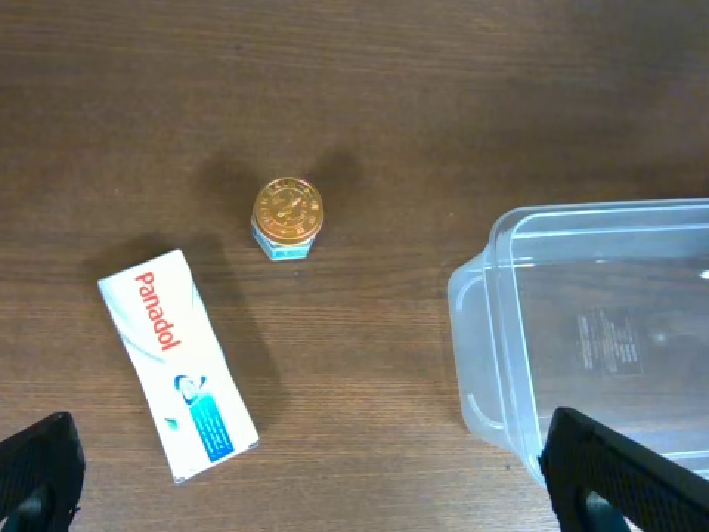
Operator: Relative to the box near (x=149, y=293), is steering to the right a move away from or toward it?
1. toward
2. away from
Robot: 2. away from
Operator: The box near (x=149, y=293) gets reached by a sideways scan starting at the image centre if the scan goes which way, left or right?
1. right
2. left
Robot: 2. left
